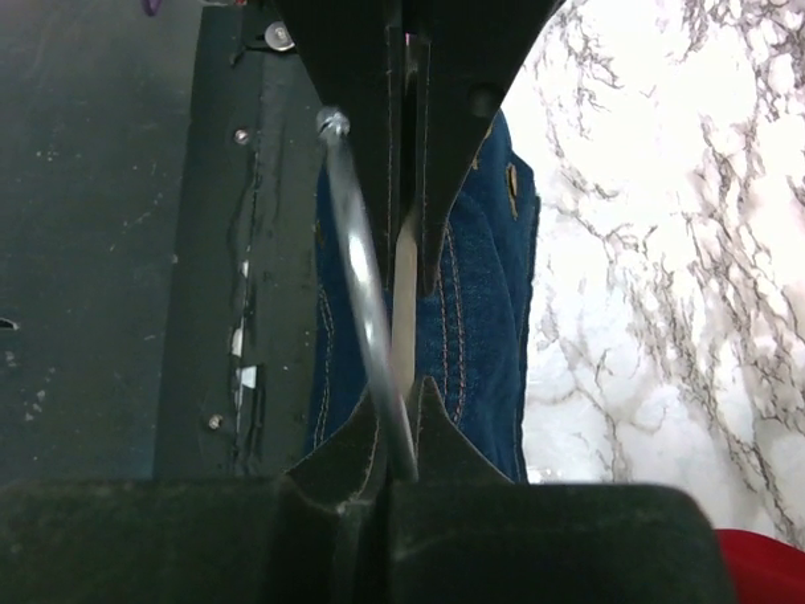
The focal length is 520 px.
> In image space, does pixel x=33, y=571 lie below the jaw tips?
Yes.
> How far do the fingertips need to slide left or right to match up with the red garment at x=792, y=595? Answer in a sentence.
That's 0.160 meters to the right.
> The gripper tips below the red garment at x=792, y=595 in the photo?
No.
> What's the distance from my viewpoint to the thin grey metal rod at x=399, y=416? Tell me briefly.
Roughly 0.101 meters.
